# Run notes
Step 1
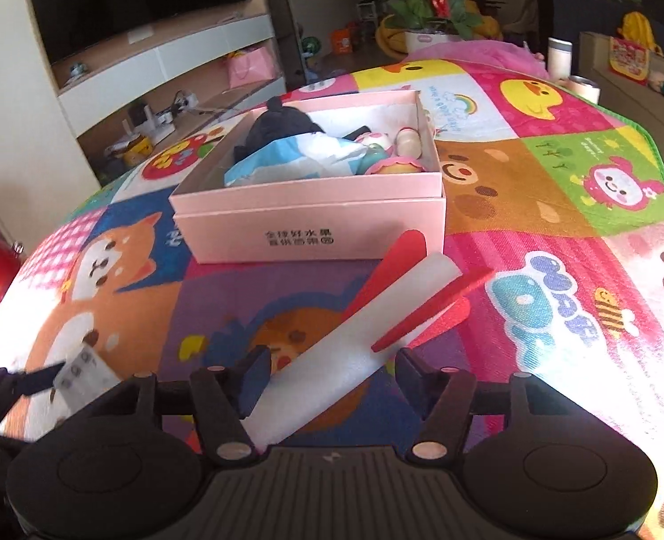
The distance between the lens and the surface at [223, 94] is 76.9 inches.
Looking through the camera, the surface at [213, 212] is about 8.9 inches away.
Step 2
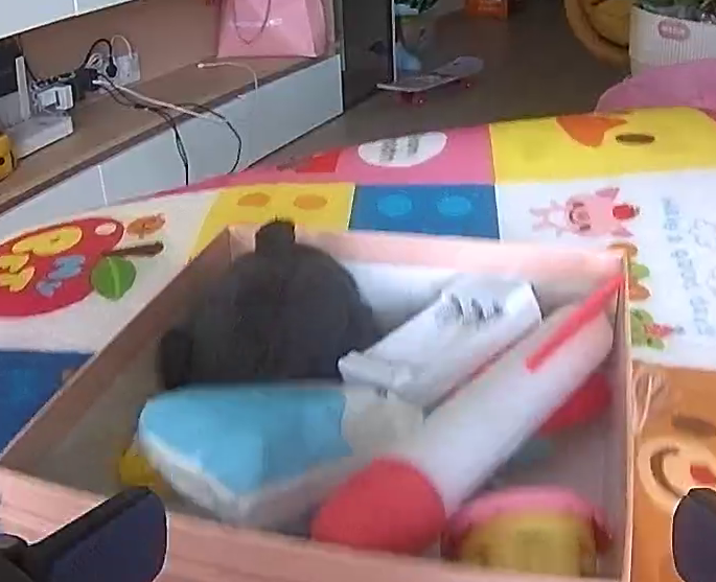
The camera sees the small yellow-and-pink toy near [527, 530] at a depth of 8.3 inches.
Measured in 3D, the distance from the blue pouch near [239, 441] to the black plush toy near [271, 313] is 3.6 inches.
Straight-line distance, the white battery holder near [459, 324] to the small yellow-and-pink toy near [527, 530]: 4.7 inches.
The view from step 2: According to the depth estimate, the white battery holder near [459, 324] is 12.5 inches from the camera.
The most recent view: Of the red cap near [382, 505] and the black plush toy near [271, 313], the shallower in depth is the red cap.
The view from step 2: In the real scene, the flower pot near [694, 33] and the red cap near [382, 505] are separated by 43.1 inches, point to point.
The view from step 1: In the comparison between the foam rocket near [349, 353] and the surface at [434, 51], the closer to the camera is the foam rocket near [349, 353].
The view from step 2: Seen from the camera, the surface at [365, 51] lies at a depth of 105.0 inches.
